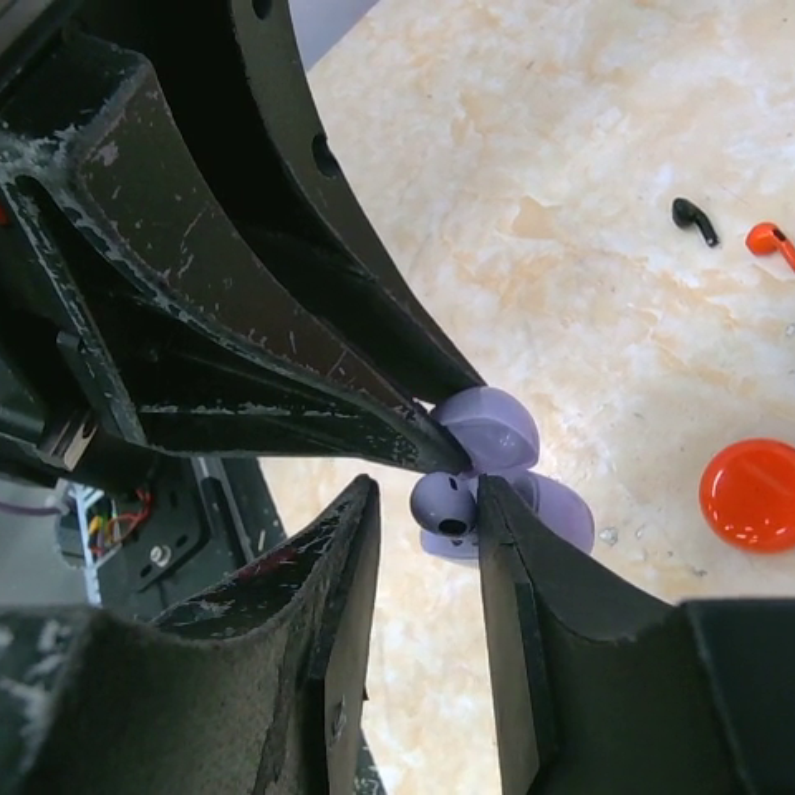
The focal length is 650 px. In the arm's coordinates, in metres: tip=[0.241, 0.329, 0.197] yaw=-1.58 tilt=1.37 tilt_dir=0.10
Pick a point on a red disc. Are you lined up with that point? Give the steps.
Red disc: at (759, 487)
Spot straight below the gripper: (443, 498)
Gap right in the image ≈ 0.069 m
Gap up in the image ≈ 0.041 m
Image right, in the arm's axes = (cos(yaw), sin(yaw)) = (cos(-1.58), sin(-1.58)) = (-0.009, -1.000)
Image up, in the arm's axes = (-sin(yaw), cos(yaw)) = (1.000, -0.009)
Move = gap right · image right + gap up · image up = 0.069 · (-0.009, -1.000) + 0.041 · (1.000, -0.009) = (0.040, -0.069) m
New position = tip + move = (0.241, 0.329) + (0.040, -0.069) = (0.281, 0.260) m
Length of the move = √(0.040² + (-0.069)²) = 0.080 m
Lined up (within 0.02 m)? 0.080 ≥ 0.02, so no
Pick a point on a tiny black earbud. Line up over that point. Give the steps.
Tiny black earbud: at (686, 214)
Spot straight below the gripper: (443, 498)
Gap right in the image ≈ 0.062 m
Gap up in the image ≈ 0.196 m
Image right, in the arm's axes = (cos(yaw), sin(yaw)) = (cos(-1.58), sin(-1.58)) = (-0.009, -1.000)
Image up, in the arm's axes = (-sin(yaw), cos(yaw)) = (1.000, -0.009)
Move = gap right · image right + gap up · image up = 0.062 · (-0.009, -1.000) + 0.196 · (1.000, -0.009) = (0.195, -0.064) m
New position = tip + move = (0.241, 0.329) + (0.195, -0.064) = (0.436, 0.265) m
Length of the move = √(0.195² + (-0.064)²) = 0.205 m
Lined up already (within 0.02 m)? 0.205 ≥ 0.02, so no
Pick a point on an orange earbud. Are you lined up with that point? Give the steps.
Orange earbud: at (767, 239)
Spot straight below the gripper: (443, 498)
Gap right in the image ≈ 0.096 m
Gap up in the image ≈ 0.165 m
Image right, in the arm's axes = (cos(yaw), sin(yaw)) = (cos(-1.58), sin(-1.58)) = (-0.009, -1.000)
Image up, in the arm's axes = (-sin(yaw), cos(yaw)) = (1.000, -0.009)
Move = gap right · image right + gap up · image up = 0.096 · (-0.009, -1.000) + 0.165 · (1.000, -0.009) = (0.164, -0.097) m
New position = tip + move = (0.241, 0.329) + (0.164, -0.097) = (0.405, 0.232) m
Length of the move = √(0.164² + (-0.097)²) = 0.191 m
Lined up (within 0.02 m)? 0.191 ≥ 0.02, so no
